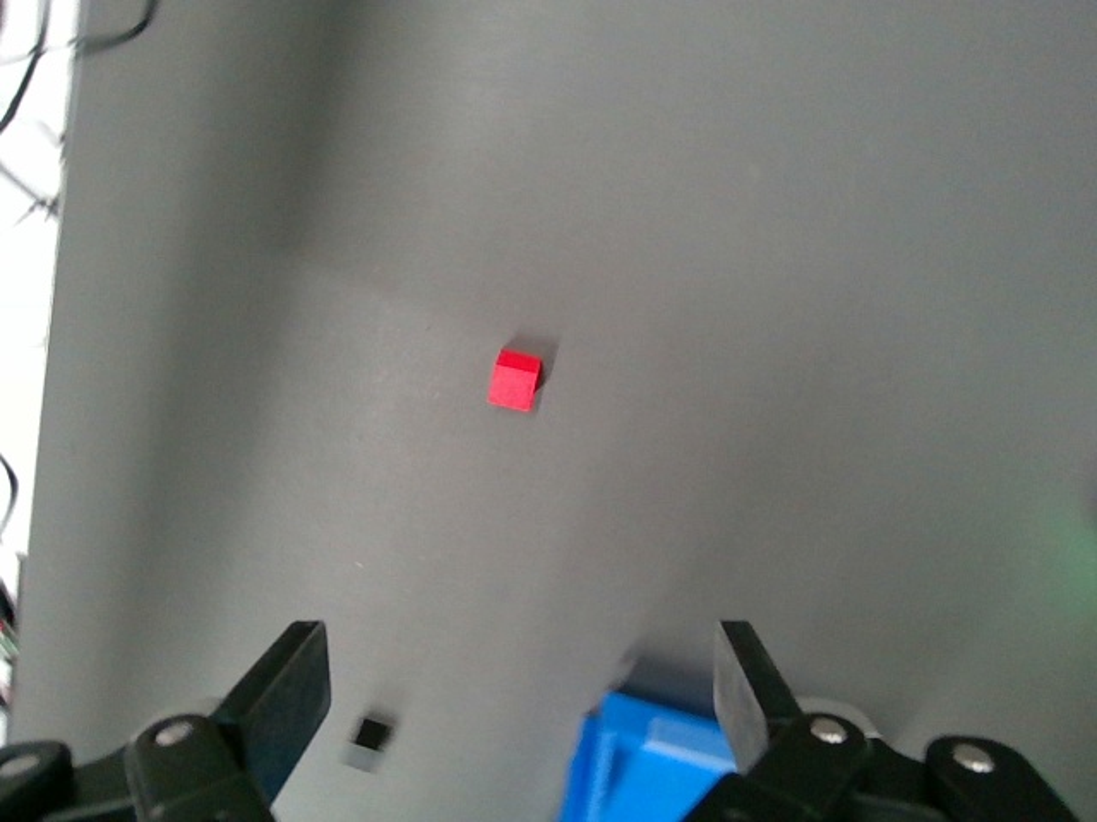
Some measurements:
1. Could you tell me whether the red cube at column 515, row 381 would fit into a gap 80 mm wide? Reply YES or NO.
YES.
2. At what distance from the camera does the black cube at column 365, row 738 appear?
Roughly 0.714 m.
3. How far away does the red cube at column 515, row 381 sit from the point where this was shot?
Roughly 0.541 m.
